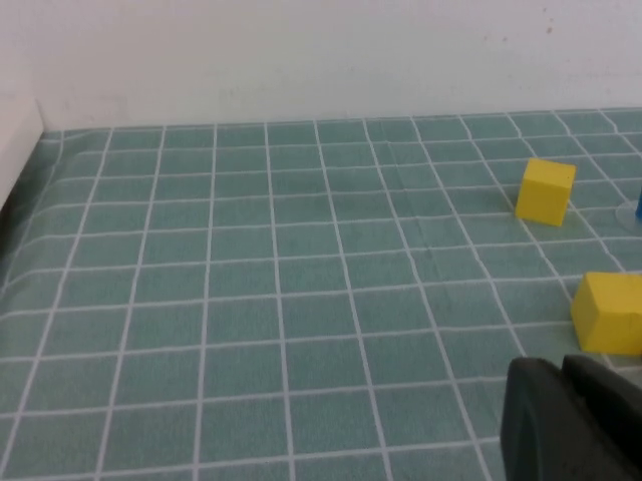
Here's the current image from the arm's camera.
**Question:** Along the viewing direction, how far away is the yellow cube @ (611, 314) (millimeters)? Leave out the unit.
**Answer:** 365

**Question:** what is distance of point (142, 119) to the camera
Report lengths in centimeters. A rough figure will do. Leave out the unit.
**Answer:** 62

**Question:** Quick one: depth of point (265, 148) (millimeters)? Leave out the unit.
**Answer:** 593

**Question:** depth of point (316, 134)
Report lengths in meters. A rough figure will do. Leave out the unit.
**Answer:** 0.62

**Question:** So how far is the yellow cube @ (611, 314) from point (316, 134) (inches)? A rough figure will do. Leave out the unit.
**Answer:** 14

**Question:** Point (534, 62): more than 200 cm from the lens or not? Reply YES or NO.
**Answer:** NO

